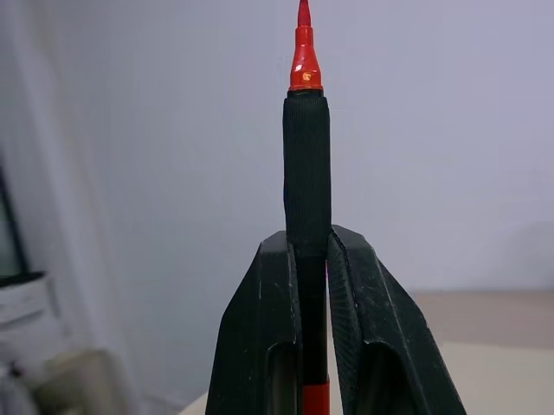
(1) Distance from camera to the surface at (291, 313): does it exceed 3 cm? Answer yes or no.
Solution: yes
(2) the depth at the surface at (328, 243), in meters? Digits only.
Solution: 0.091
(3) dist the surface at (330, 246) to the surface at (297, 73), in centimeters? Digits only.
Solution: 4.9
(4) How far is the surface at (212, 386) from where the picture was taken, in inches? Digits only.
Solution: 2.2
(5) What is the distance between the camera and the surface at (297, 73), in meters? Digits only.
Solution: 0.095
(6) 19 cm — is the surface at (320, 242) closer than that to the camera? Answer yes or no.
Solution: yes
